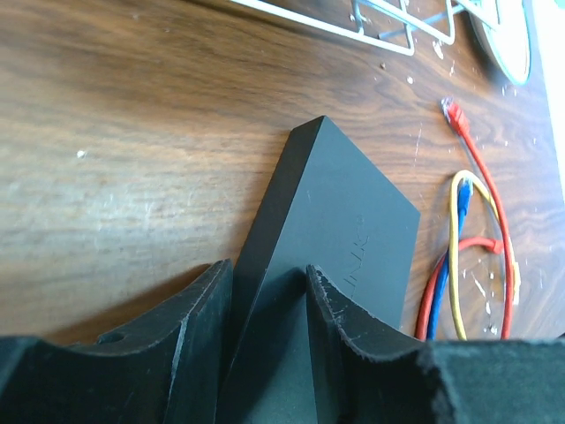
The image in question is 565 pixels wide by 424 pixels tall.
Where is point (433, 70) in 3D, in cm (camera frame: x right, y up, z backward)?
(13.7, 13.6, -32.2)

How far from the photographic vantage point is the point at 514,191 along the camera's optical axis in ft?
1.432

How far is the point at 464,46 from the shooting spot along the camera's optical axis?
1.252 ft

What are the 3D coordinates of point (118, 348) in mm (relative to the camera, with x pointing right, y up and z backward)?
(-32, -25, -64)

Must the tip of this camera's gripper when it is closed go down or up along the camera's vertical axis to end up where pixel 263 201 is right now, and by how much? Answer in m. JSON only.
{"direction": "up", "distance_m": 0.031}

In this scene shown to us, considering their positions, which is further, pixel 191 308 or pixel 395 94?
pixel 395 94

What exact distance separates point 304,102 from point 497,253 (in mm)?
283

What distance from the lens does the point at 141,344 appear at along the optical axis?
6.8cm

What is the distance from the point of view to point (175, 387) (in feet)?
0.230

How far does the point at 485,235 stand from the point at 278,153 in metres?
0.280

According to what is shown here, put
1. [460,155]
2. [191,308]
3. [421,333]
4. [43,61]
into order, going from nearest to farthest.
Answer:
[191,308]
[43,61]
[421,333]
[460,155]

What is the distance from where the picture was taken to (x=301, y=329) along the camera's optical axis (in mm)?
147

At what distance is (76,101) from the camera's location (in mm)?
123

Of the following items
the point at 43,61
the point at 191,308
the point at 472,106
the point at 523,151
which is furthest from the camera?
the point at 523,151

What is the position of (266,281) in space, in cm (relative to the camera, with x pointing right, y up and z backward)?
(-0.9, -2.7, -13.9)

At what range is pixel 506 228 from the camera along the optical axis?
1.172 ft

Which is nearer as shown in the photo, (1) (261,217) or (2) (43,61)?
(2) (43,61)

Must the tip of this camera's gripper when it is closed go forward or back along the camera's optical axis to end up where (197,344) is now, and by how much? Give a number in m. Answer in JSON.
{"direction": "back", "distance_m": 0.061}

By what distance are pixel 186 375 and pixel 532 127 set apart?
0.634 metres

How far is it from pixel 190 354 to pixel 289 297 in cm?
6.8

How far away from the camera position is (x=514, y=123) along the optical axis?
471mm

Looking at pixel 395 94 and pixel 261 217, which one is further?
pixel 395 94

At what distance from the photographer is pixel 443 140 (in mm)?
317

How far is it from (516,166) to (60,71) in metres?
0.509

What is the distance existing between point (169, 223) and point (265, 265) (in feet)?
0.140

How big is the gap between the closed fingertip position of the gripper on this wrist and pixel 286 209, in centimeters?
2.8

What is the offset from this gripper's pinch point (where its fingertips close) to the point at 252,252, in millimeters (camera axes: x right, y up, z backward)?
(-7, 8, -5)
